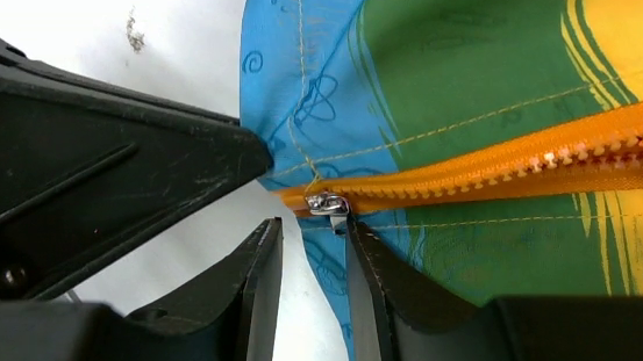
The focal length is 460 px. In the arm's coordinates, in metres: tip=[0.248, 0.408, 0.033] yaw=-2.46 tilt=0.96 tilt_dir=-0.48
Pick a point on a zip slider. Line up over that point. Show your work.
Zip slider: at (324, 203)
Spot straight below the gripper: (314, 230)
Error right in the image ≈ 0.009 m
Error up in the image ≈ 0.009 m
Image right, in the arm's axes = (cos(yaw), sin(yaw)) = (cos(-2.46), sin(-2.46)) = (-0.777, -0.630)
Image up, in the arm's axes = (-sin(yaw), cos(yaw)) = (0.630, -0.777)
Move = error right · image right + error up · image up = 0.009 · (-0.777, -0.630) + 0.009 · (0.630, -0.777) = (-0.001, -0.013) m
New position = tip + move = (0.248, 0.408) + (-0.001, -0.013) = (0.247, 0.395) m
Distance to move = √((-0.001)² + (-0.013)²) = 0.013 m
Lined up before moving (within 0.02 m)? 0.013 < 0.02, so yes
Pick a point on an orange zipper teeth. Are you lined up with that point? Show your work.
Orange zipper teeth: at (593, 153)
Spot straight below the gripper: (314, 230)
Error right in the image ≈ 0.079 m
Error up in the image ≈ 0.024 m
Image right, in the arm's axes = (cos(yaw), sin(yaw)) = (cos(-2.46), sin(-2.46)) = (-0.777, -0.630)
Image up, in the arm's axes = (-sin(yaw), cos(yaw)) = (0.630, -0.777)
Move = error right · image right + error up · image up = 0.079 · (-0.777, -0.630) + 0.024 · (0.630, -0.777) = (-0.046, -0.068) m
New position = tip + move = (0.248, 0.408) + (-0.046, -0.068) = (0.202, 0.340) m
Distance to move = √((-0.046)² + (-0.068)²) = 0.082 m
Lined up (within 0.02 m)? 0.082 ≥ 0.02, so no
